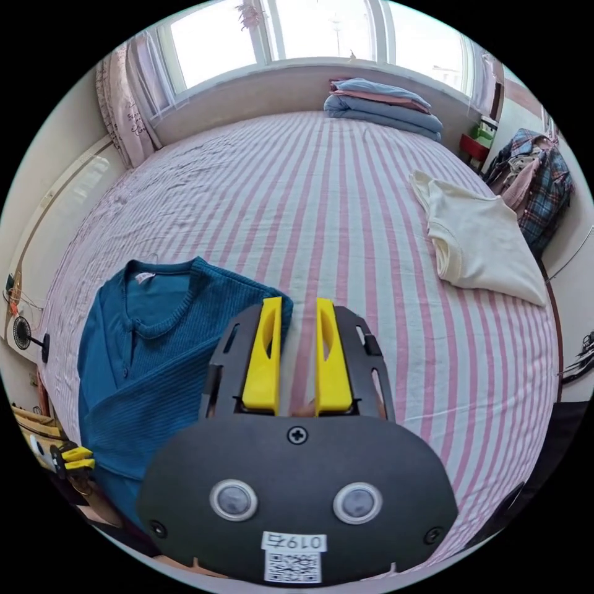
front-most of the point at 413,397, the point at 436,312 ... the point at 413,397
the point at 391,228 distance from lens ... 33.3 cm
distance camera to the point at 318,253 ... 32.3 cm
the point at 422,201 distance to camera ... 34.7 cm
